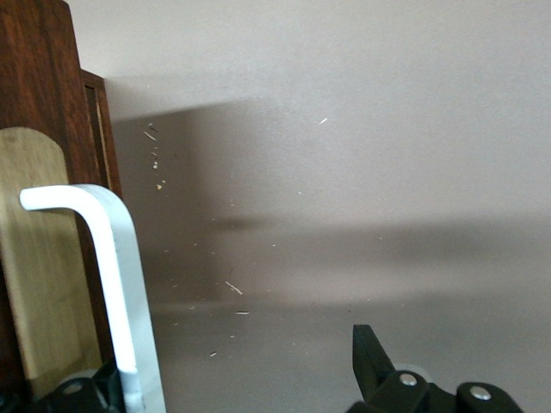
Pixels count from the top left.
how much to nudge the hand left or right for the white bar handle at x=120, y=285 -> Left 0.042 meters.
